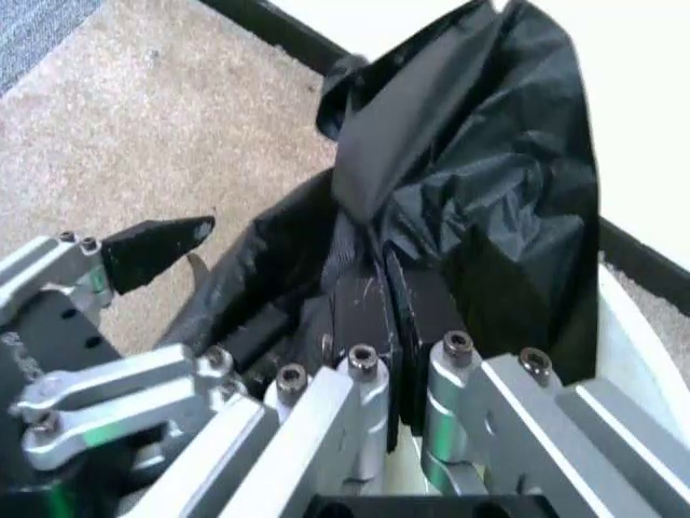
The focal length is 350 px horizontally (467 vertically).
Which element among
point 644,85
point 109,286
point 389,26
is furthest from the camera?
point 389,26

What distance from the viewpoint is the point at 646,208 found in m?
0.45

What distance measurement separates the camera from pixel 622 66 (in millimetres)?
371

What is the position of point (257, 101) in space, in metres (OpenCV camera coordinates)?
(-0.129, -0.176, 0.521)

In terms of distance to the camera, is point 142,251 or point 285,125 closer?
point 142,251

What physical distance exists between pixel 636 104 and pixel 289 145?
0.42 meters

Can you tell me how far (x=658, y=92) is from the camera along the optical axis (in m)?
0.37

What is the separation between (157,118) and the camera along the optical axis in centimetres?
48.3

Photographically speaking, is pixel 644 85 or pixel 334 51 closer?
pixel 644 85

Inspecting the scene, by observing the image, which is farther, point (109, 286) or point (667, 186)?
point (667, 186)

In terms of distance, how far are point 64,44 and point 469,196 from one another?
2.035ft

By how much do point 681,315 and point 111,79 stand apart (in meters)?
0.88

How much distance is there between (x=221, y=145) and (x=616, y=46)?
476 mm

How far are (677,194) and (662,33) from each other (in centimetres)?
16.6

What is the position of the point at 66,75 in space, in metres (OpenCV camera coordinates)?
(-0.387, -0.192, 0.480)

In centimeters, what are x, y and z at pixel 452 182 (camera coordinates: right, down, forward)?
(4.1, -2.1, 13.0)

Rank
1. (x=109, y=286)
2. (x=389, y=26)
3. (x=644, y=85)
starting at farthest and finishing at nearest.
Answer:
(x=389, y=26) > (x=644, y=85) > (x=109, y=286)

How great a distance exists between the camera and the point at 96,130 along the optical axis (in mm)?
460

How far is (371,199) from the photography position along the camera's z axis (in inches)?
4.98

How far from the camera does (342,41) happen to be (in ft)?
1.67

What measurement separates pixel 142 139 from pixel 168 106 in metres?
0.05

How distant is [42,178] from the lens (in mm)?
424

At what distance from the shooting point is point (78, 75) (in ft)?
1.59
